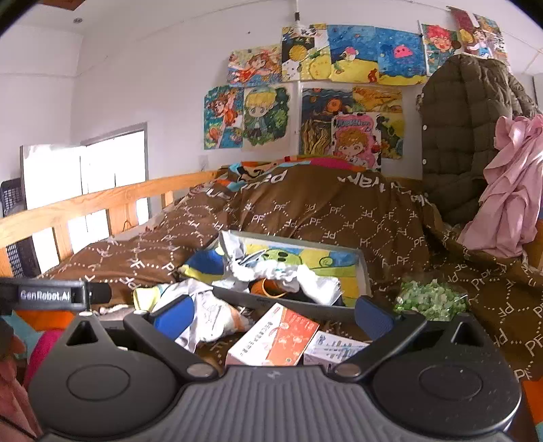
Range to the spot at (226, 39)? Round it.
~1.15 m
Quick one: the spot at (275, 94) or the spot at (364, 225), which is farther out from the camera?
the spot at (275, 94)
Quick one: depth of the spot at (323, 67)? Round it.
~1.07 m
